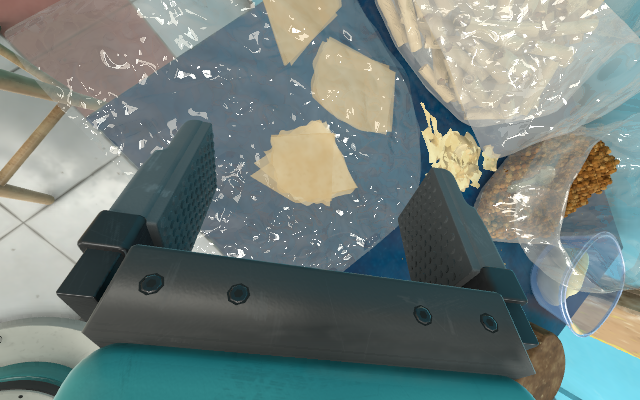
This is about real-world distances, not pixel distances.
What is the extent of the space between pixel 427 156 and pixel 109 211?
29.9 cm

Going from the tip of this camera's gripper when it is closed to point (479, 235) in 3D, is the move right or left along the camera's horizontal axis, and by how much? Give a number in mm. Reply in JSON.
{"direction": "right", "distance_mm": 57}

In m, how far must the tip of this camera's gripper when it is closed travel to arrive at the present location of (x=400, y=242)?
0.209

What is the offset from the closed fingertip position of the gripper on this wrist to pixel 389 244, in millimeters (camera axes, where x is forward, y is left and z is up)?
(174, -77, -59)

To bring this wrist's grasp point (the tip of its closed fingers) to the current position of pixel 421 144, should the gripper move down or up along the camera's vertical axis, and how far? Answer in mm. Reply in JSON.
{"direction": "up", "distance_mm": 50}

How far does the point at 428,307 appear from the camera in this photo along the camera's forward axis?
6.8 cm

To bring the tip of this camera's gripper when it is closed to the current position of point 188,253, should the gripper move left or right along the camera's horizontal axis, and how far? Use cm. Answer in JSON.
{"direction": "left", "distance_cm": 3.0}

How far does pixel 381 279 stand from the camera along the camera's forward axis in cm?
7.0

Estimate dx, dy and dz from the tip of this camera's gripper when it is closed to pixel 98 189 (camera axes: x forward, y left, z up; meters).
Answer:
(0.665, 0.635, 0.020)

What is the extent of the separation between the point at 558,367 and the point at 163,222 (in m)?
0.532

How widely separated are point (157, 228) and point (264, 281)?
0.036 m

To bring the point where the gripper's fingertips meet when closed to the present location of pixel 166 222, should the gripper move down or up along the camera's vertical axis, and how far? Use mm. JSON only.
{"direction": "down", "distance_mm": 17}

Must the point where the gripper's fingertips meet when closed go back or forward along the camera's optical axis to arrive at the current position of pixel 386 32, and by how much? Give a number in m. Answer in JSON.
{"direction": "forward", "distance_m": 0.143}

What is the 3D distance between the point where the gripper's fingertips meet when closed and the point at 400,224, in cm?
5.0

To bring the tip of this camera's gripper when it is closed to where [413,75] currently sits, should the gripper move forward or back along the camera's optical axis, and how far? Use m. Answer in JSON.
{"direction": "forward", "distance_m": 0.160}

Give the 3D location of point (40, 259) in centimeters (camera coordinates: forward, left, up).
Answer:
(76.7, 77.3, -16.4)

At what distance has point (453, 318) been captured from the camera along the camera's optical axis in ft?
0.221

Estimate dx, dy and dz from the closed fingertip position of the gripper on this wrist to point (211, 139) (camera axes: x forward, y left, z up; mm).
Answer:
(-19, 43, 14)

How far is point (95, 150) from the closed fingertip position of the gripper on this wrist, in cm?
91.8

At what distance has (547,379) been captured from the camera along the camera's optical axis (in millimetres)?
376
